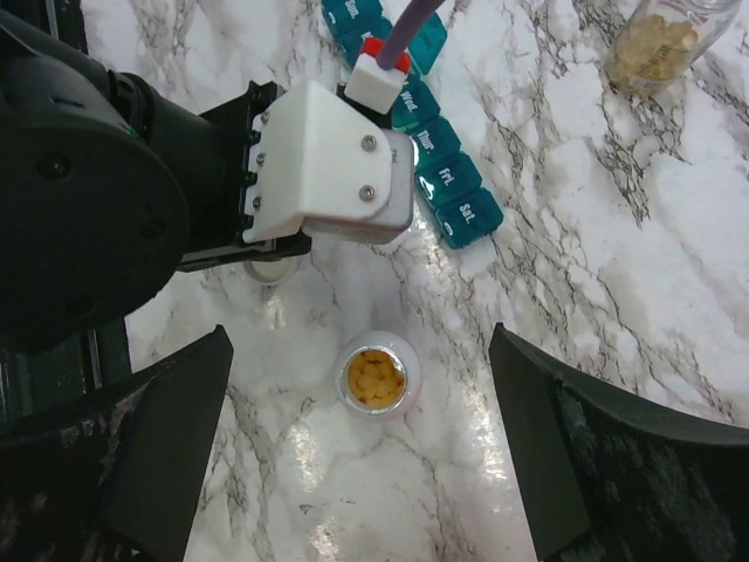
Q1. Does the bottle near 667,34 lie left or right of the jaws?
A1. Right, that's it.

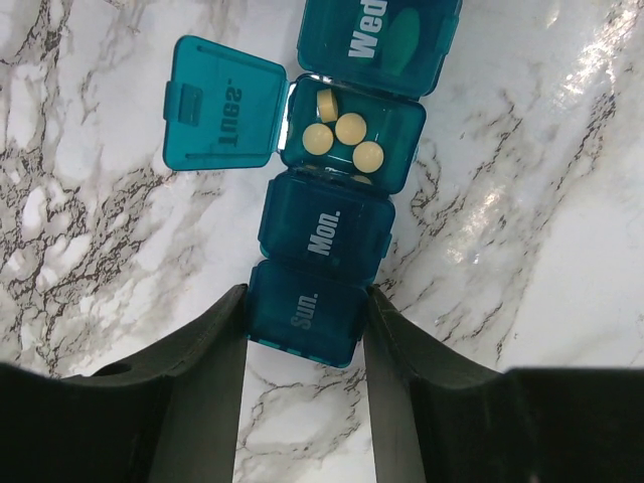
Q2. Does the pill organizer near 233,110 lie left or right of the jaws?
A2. Left, that's it.

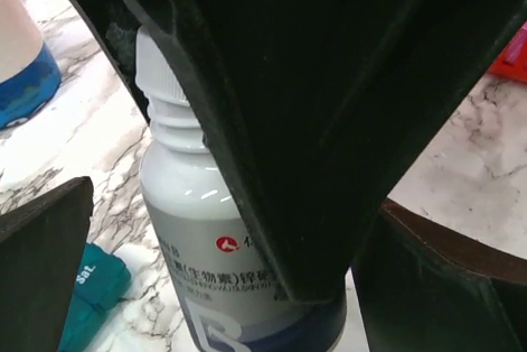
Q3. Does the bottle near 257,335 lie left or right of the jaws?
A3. Right, that's it.

